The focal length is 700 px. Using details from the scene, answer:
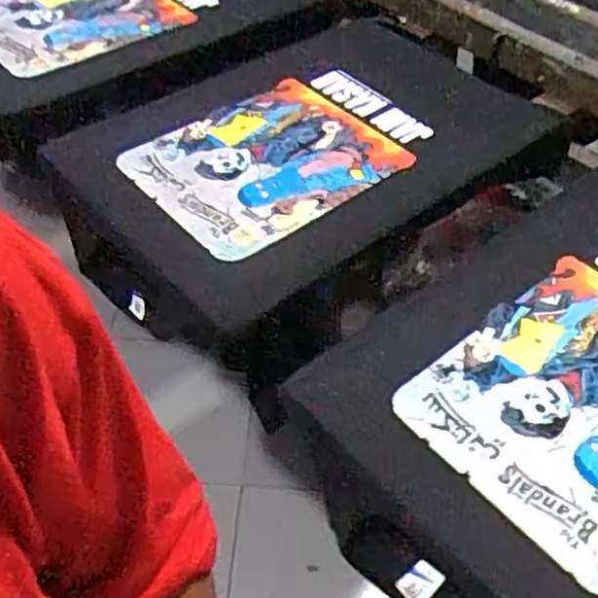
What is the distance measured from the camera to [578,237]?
1.07 meters

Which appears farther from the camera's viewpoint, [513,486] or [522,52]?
[522,52]

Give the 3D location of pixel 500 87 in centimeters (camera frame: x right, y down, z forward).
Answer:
(30.6, -32.1, 107.1)

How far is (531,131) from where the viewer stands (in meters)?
1.08

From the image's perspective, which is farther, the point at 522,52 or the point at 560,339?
the point at 522,52

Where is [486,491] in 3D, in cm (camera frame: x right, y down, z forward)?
(16.4, 16.8, 61.6)

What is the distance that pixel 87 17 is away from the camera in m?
1.11

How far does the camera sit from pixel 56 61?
1.03 metres

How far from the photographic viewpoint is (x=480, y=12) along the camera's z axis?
109.6cm

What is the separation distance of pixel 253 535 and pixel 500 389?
2.999 ft

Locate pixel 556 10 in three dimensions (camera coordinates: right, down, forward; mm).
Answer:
(409, -459, 1117)

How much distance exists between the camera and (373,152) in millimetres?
924

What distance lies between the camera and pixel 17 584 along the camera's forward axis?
24.3cm

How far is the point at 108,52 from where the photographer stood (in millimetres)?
1056

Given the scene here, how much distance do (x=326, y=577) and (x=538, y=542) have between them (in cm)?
91.4

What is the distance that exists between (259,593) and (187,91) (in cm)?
97.4

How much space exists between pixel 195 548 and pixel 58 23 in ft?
3.19

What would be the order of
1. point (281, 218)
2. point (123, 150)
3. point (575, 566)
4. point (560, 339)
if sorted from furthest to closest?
point (123, 150) → point (281, 218) → point (560, 339) → point (575, 566)

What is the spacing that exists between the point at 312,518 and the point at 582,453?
89.5 centimetres

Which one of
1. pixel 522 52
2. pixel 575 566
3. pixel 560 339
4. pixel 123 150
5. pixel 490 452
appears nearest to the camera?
pixel 575 566

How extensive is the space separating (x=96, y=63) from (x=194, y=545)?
2.770 ft

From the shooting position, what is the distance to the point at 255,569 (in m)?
1.42

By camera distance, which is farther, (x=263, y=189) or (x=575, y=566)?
(x=263, y=189)
